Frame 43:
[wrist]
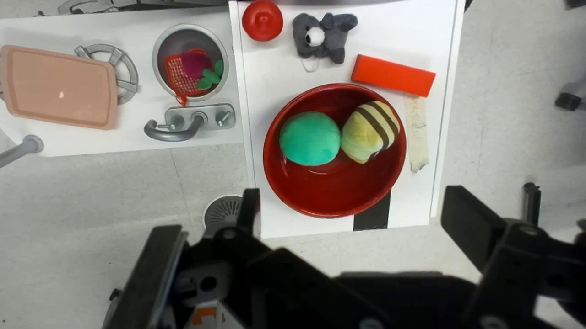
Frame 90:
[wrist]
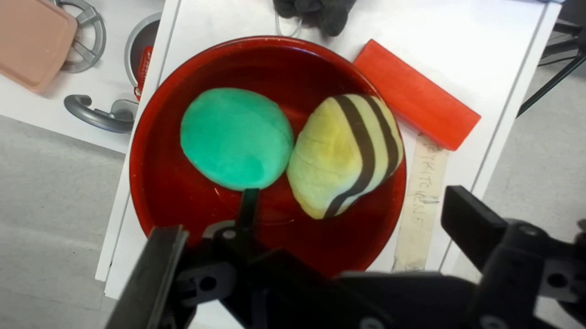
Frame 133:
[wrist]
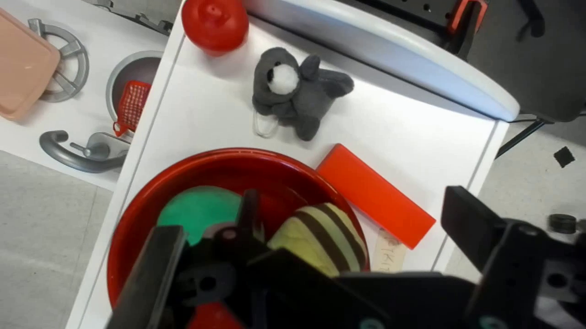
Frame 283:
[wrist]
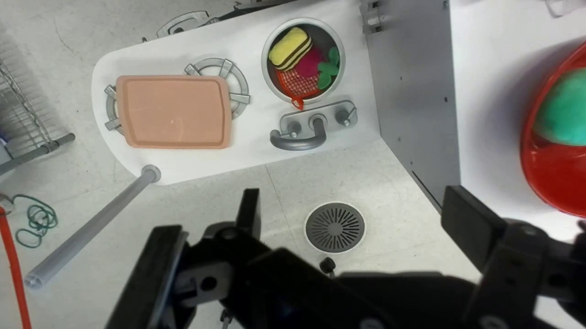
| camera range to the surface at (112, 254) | 142.5 cm |
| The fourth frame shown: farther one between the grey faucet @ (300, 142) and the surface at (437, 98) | The grey faucet @ (300, 142) |
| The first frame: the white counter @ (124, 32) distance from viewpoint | 69.8 cm |
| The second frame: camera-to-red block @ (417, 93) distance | 22.5 cm |
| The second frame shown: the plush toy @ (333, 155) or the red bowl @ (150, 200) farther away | The red bowl |
